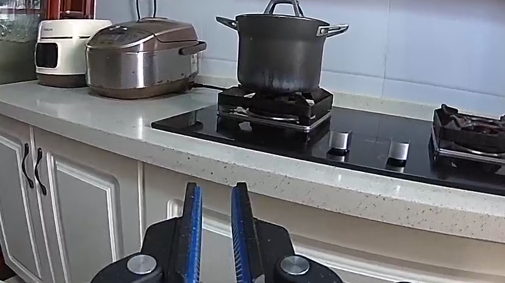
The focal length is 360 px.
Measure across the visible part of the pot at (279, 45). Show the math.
Actual size ~ 25.5 cm
Opposite edges: (237, 62), (348, 27)
Size in pixels = sqrt((348 - 237)**2 + (62 - 27)**2) = 116 px
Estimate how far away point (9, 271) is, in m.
1.254
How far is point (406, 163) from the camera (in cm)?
51.7
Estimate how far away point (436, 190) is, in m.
0.423
